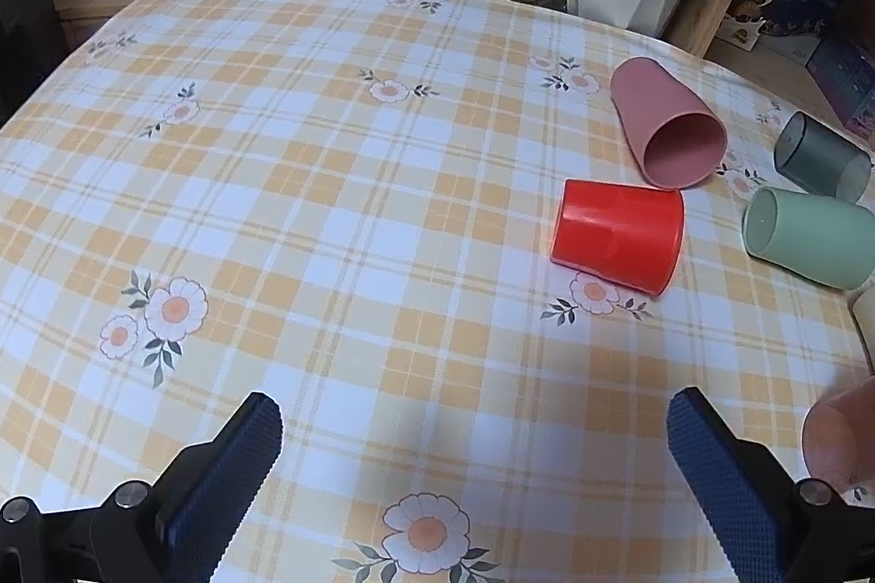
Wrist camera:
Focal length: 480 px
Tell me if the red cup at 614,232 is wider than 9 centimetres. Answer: Nope.
